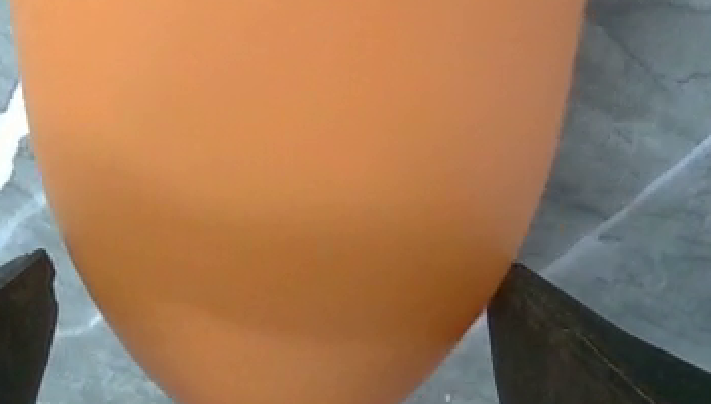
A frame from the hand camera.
(1) Can you estimate how far point column 451, row 249 is from point column 168, row 45? Measure in inches.
Solution: 1.7
(2) For this image, determine the depth of point column 168, row 45. Measure in inches.
Solution: 3.7
(3) How far do you reckon point column 65, row 198 is from point column 550, row 396? Measure in inches.
Solution: 2.7
